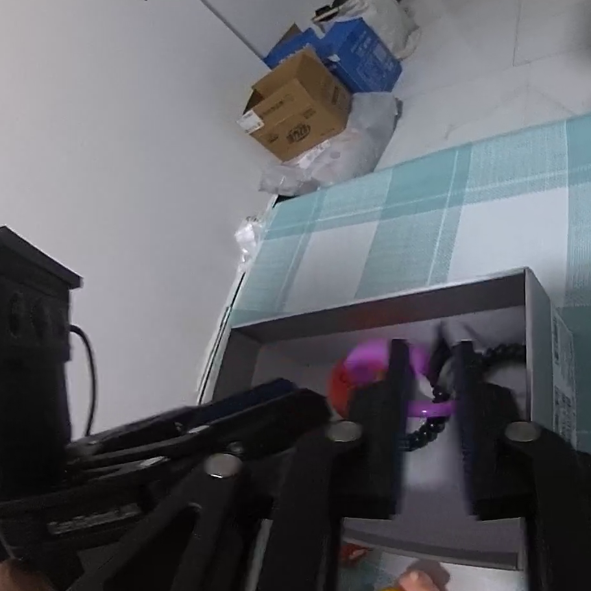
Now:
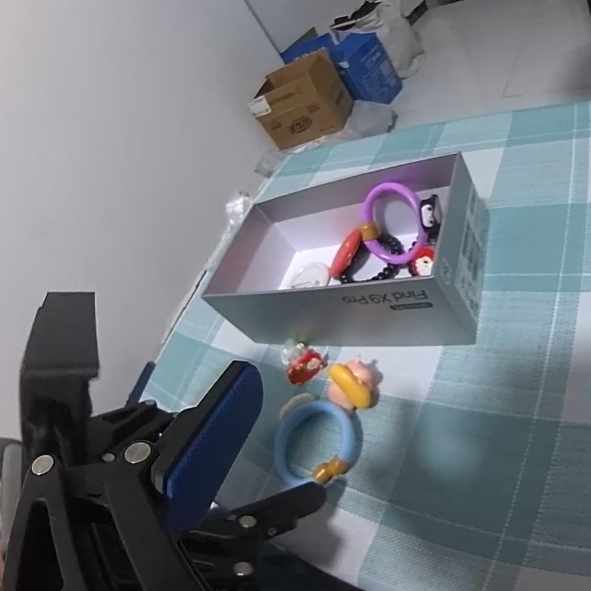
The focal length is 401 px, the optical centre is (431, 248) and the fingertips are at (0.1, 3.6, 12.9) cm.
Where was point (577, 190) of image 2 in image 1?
out of view
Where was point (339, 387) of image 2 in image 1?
out of view
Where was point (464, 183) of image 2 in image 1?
[543, 319]
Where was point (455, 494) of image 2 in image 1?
out of view
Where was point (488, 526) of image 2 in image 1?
out of view
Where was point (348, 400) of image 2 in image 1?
out of view
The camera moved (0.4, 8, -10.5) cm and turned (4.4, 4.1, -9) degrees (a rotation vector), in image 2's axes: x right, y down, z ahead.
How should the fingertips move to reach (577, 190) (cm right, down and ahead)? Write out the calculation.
In image 1: out of view, so can't triangulate
Depth ~ 26.4 cm
Right of the camera ~ 10.2 cm
Down from the camera ~ -4.0 cm
Offset = (right, down, depth) - fingertips = (10.2, -4.0, 26.4) - (0.1, 3.6, 12.9) = (10.1, -7.6, 13.5) cm
Between the fingers? no
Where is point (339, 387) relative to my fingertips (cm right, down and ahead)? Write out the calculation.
In image 1: out of view, so can't triangulate
Depth ~ 20.9 cm
Right of the camera ~ -5.1 cm
Down from the camera ~ 7.7 cm
Offset = (right, down, depth) - fingertips = (-5.1, 7.7, 20.9) - (0.1, 3.6, 12.9) = (-5.2, 4.1, 8.0) cm
Between the fingers? no
